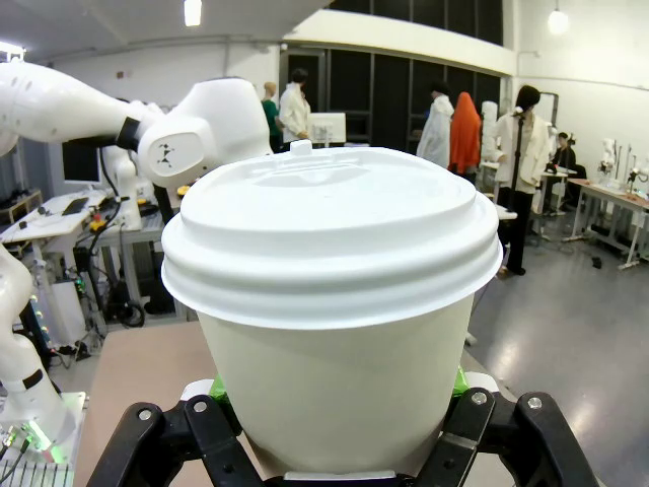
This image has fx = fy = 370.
Operator: The spot at pixel 571,260 or the spot at pixel 485,327: which one is nearer the camera?
Robot: the spot at pixel 485,327
